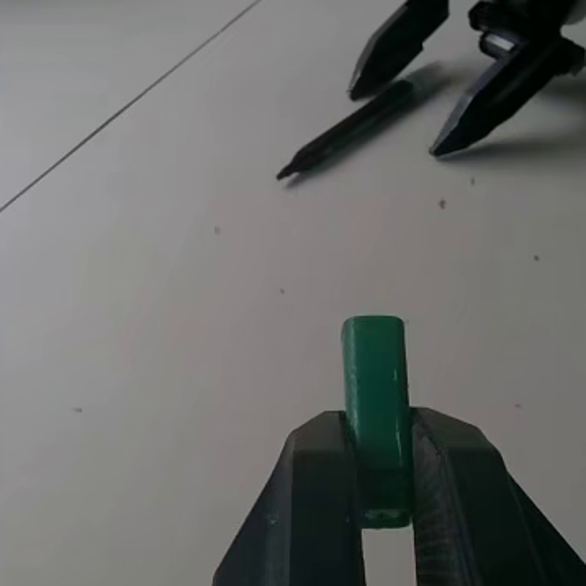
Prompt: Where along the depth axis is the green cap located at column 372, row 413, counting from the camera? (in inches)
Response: Somewhere near 3.8in.

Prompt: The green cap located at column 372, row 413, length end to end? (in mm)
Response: About 33mm, I think.

